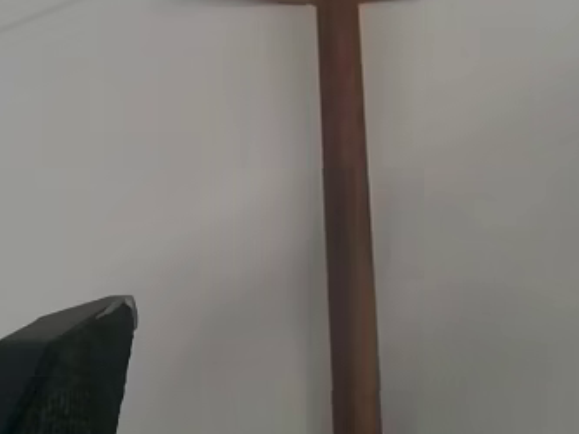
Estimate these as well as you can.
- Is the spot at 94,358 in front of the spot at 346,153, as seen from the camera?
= yes
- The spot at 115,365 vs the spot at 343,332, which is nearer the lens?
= spot at 115,365
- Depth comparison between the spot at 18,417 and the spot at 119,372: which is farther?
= spot at 119,372
